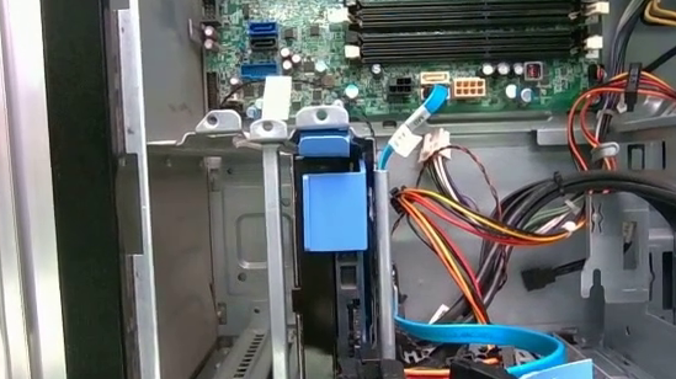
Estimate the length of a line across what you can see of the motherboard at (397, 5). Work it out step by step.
Actual size ≈ 22.8 cm
Endpoints: (205, 5), (591, 5)
Apparent size = 591 - 205 = 386 px
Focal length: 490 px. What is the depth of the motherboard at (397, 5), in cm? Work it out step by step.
Distance = focal length · actual size / apparent size = 490 · 22.8 / 386 = 28.9 cm
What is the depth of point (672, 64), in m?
0.308
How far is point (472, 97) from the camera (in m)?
0.293
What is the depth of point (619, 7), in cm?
30.3
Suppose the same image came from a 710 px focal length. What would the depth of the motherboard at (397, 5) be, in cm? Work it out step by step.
Distance = focal length · actual size / apparent size = 710 · 22.8 / 386 = 41.9 cm
